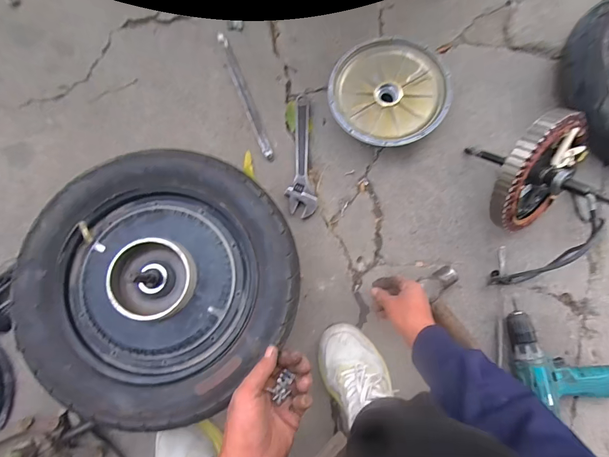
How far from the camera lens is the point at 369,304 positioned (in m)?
0.63

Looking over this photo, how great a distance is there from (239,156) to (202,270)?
0.28 meters

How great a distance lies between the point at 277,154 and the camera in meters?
0.67

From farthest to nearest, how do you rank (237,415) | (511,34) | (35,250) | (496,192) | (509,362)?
(511,34), (509,362), (496,192), (35,250), (237,415)

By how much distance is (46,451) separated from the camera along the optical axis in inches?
20.31

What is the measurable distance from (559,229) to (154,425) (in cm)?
73.8

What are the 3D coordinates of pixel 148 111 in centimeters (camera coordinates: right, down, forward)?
(-31.5, -23.5, 69.6)

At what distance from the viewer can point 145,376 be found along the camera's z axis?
450 millimetres

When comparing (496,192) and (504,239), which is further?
(504,239)

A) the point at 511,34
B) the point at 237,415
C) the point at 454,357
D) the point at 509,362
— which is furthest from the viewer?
the point at 511,34

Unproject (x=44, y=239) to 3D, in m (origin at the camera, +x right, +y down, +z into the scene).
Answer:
(-0.353, 0.015, 0.468)

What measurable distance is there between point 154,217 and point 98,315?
14.7 centimetres

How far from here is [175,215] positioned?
0.49m

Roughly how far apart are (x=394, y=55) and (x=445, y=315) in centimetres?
49.5

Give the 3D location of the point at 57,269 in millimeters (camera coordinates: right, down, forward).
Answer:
(-334, 56, 466)

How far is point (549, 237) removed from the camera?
2.099 feet

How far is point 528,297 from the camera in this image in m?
0.62

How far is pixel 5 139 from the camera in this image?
674 millimetres

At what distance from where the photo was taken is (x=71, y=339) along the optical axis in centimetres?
45.2

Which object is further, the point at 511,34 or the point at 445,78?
the point at 511,34

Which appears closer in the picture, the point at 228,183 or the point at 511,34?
the point at 228,183

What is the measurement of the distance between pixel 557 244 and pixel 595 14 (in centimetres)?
42.4

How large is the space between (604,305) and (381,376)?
0.45 m
